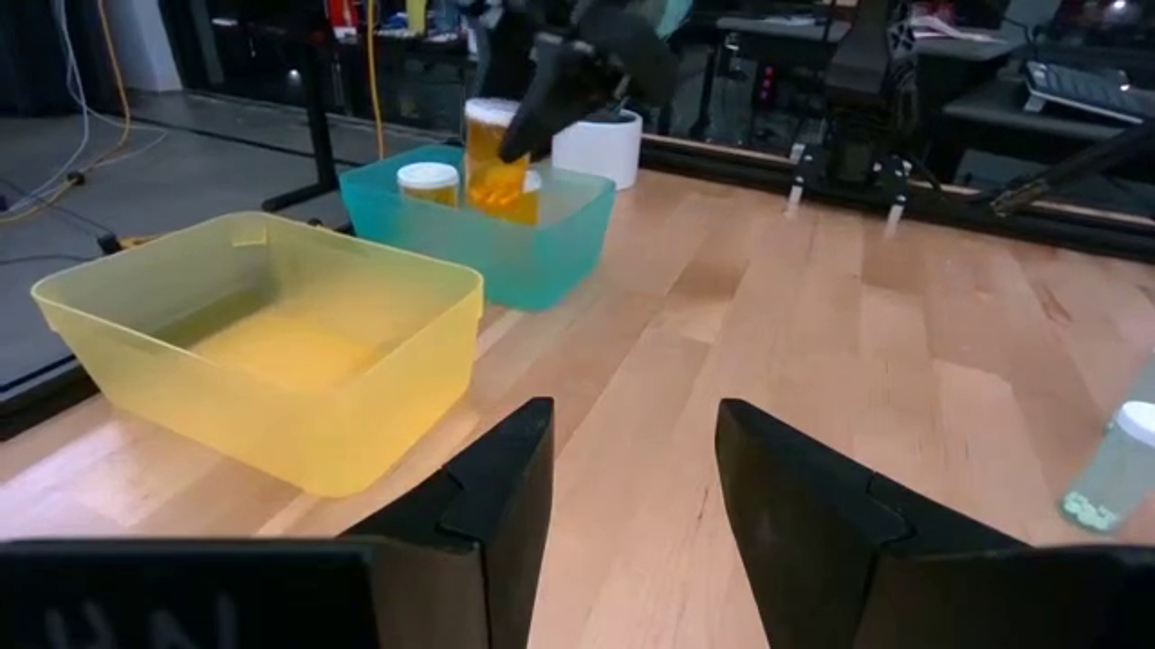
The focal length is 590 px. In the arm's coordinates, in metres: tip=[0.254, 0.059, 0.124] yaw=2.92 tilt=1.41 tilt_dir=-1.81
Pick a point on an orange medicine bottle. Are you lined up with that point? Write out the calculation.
Orange medicine bottle: pixel (497, 163)
Where the gripper would land if lowered vertically: below the picture
Gap right in the picture: about -0.065 m
Gap up in the picture: about 0.307 m
Picture right, in the arm's axes = (cos(yaw), sin(yaw)) = (cos(2.92), sin(2.92)) = (-0.976, 0.220)
Picture up, in the arm's axes = (-sin(yaw), cos(yaw)) = (-0.220, -0.976)
Move = gap right * picture right + gap up * picture up = -0.065 * (-0.976, 0.220) + 0.307 * (-0.220, -0.976) = (-0.004, -0.314) m
New position = tip + move = (0.254, 0.059) + (-0.004, -0.314) = (0.250, -0.255) m
Length of the move = sqrt((-0.004)^2 + (-0.314)^2) = 0.314 m
Lined up (within 0.02 m)? 0.314 >= 0.02, so no
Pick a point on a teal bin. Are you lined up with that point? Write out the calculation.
Teal bin: pixel (524, 246)
Where the gripper would land if lowered vertically: below the picture
Gap right in the picture: about -0.041 m
Gap up in the picture: about 0.272 m
Picture right, in the arm's axes = (cos(yaw), sin(yaw)) = (cos(2.92), sin(2.92)) = (-0.976, 0.220)
Picture up, in the arm's axes = (-sin(yaw), cos(yaw)) = (-0.220, -0.976)
Move = gap right * picture right + gap up * picture up = -0.041 * (-0.976, 0.220) + 0.272 * (-0.220, -0.976) = (-0.020, -0.274) m
New position = tip + move = (0.254, 0.059) + (-0.020, -0.274) = (0.234, -0.215) m
Length of the move = sqrt((-0.020)^2 + (-0.274)^2) = 0.275 m
Lined up (within 0.02 m)? 0.275 >= 0.02, so no
